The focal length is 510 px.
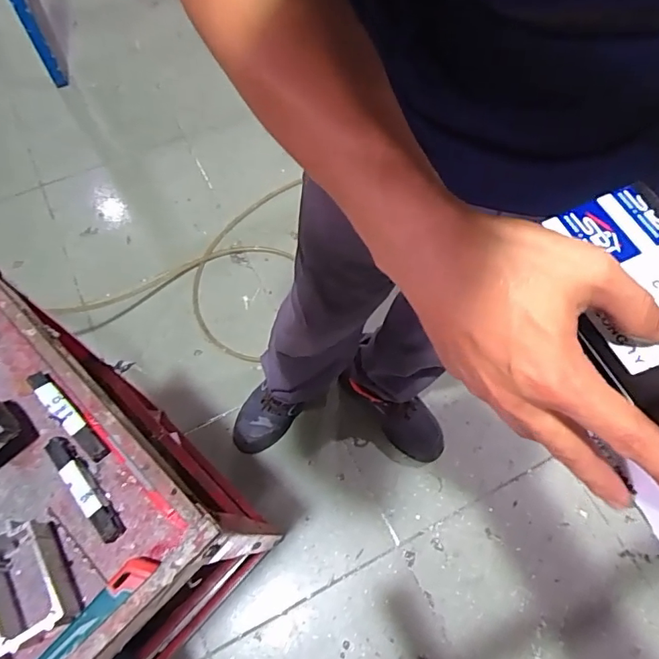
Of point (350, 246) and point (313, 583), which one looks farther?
point (313, 583)

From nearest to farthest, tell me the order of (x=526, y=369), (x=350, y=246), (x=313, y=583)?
(x=526, y=369) → (x=350, y=246) → (x=313, y=583)

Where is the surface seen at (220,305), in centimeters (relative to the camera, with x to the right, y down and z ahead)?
(-25.9, -5.8, 121.1)

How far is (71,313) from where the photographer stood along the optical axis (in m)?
1.101

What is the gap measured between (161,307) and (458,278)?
1073mm

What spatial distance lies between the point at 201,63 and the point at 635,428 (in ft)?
5.452

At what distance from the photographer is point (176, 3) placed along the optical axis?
164.2 centimetres

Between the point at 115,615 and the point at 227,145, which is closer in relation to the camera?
the point at 115,615

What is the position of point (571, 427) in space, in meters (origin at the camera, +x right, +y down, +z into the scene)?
(0.119, 0.048, 0.251)

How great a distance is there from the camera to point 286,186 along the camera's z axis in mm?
1348

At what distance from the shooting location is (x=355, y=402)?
113.4 centimetres

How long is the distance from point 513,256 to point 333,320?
0.411 meters

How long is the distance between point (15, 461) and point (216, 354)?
73.9 cm

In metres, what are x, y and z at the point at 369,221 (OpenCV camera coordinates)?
(0.020, -0.055, 0.260)

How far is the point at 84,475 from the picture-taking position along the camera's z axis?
41.8 centimetres

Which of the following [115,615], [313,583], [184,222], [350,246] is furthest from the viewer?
[184,222]

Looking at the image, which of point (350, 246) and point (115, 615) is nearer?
point (115, 615)

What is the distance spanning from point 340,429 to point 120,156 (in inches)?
38.05

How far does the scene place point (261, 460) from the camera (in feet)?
3.515

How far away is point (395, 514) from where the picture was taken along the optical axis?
3.360ft

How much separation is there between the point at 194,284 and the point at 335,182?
1.023 metres

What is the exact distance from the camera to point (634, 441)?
0.740 feet

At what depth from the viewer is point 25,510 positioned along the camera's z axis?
411 mm
